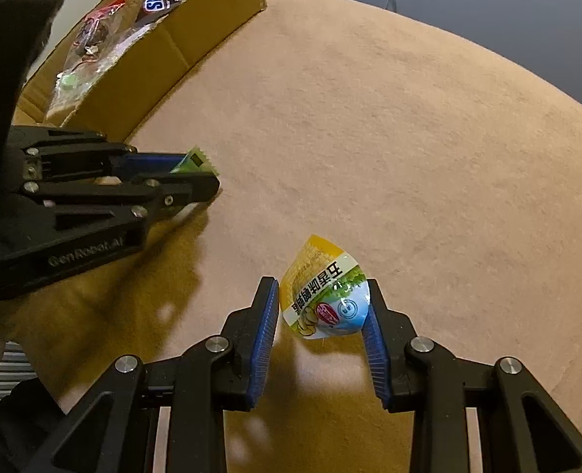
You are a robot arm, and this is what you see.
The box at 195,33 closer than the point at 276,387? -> No.
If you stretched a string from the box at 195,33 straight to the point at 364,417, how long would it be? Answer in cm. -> Around 28.5 cm, point to point.
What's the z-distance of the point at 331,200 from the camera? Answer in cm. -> That's 16.8 cm.
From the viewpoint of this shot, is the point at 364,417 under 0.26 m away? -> Yes.
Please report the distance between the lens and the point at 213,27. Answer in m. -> The depth is 0.201 m.
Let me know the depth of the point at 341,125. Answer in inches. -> About 7.0 in.
